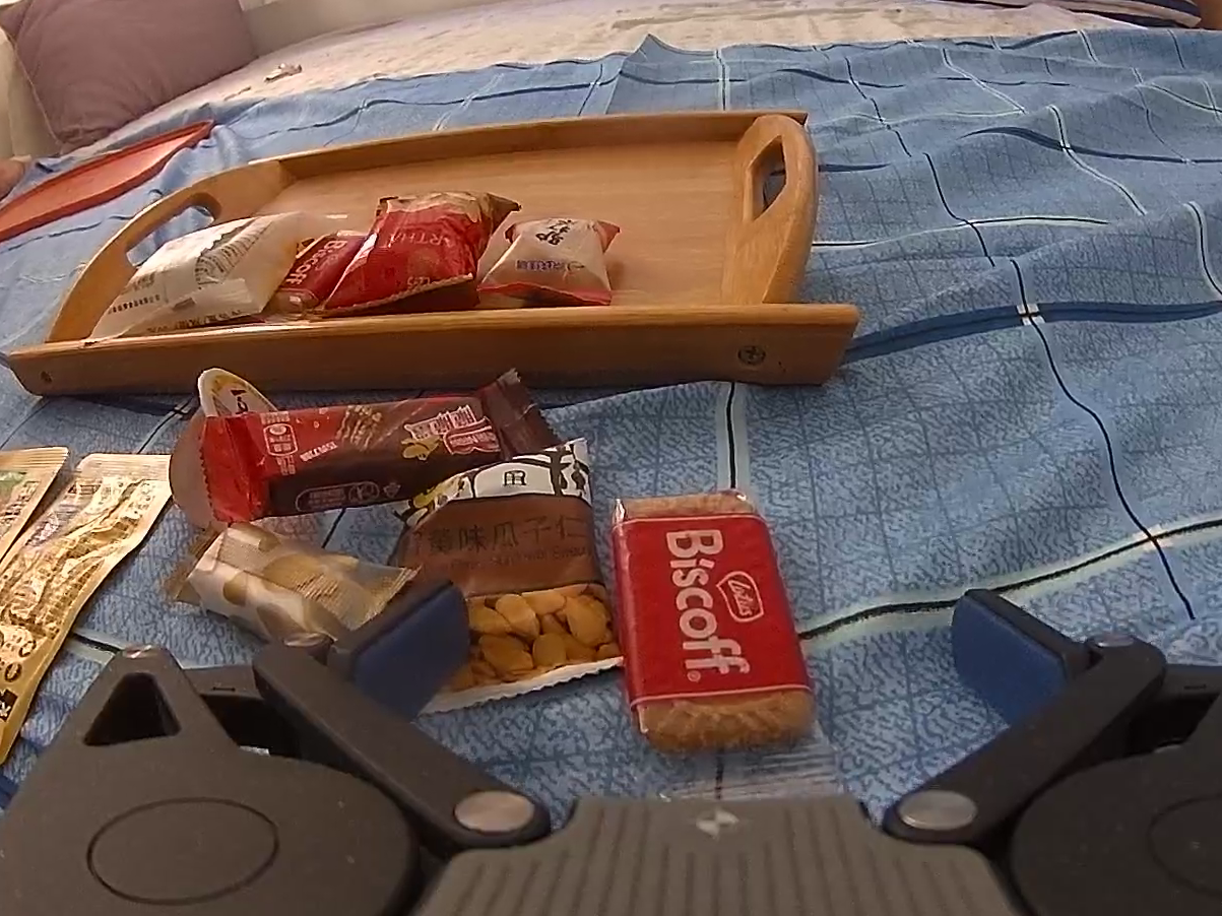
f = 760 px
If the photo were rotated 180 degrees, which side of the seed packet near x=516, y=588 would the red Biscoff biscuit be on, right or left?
left

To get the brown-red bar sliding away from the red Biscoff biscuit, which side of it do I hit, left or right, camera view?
right

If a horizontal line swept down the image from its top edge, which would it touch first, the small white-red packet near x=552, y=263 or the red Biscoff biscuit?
the small white-red packet

